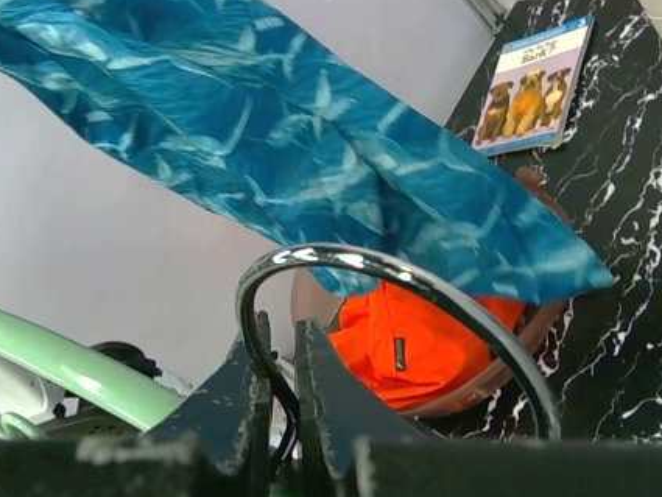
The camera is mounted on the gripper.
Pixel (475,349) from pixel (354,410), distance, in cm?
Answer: 62.1 cm
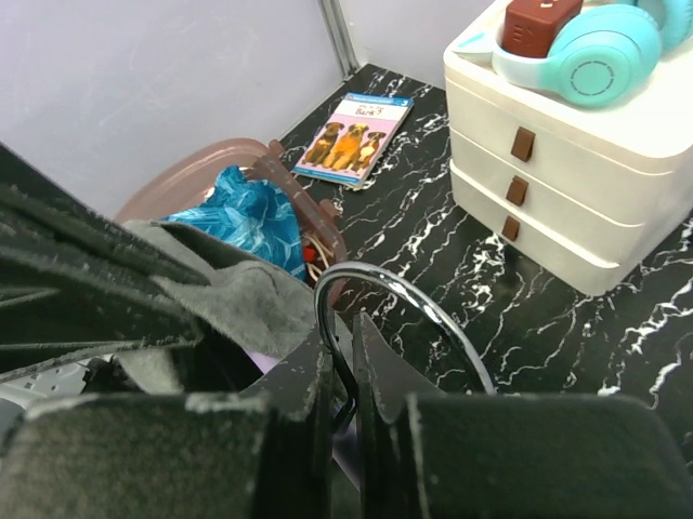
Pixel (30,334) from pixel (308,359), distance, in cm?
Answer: 7.8 cm
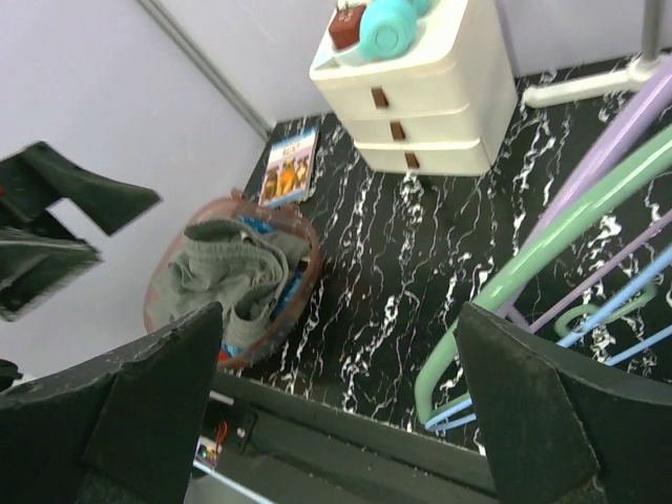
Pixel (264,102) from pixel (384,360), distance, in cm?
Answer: 81.5 cm
